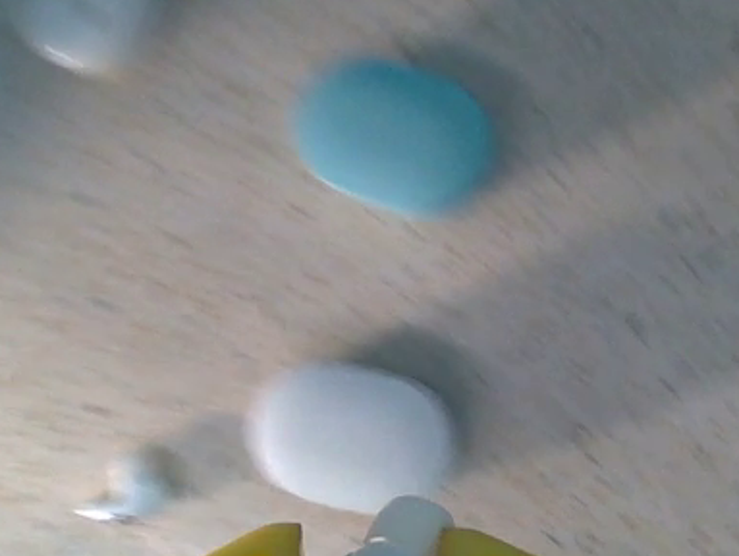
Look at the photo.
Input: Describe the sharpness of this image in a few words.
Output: Blurry and soft
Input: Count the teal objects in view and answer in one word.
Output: One
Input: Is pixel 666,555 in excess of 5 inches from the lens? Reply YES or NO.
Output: YES
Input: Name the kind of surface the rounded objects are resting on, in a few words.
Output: A light wood-grain surface
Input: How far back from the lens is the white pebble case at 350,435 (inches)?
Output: roughly 8.4 inches
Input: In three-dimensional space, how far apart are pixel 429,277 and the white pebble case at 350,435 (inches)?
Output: roughly 2.2 inches
